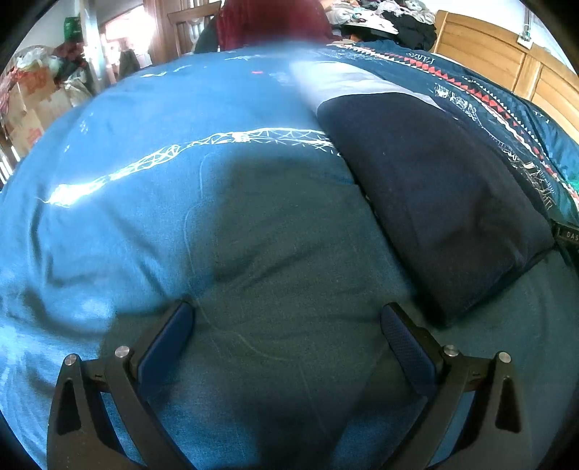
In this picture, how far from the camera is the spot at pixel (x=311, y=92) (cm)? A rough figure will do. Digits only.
24
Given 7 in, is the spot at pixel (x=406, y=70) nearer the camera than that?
no
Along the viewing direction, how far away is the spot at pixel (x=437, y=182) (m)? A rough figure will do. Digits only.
0.12
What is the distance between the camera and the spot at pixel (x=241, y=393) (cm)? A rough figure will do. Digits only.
8
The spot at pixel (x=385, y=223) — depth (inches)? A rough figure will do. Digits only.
5
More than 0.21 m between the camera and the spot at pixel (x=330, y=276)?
no
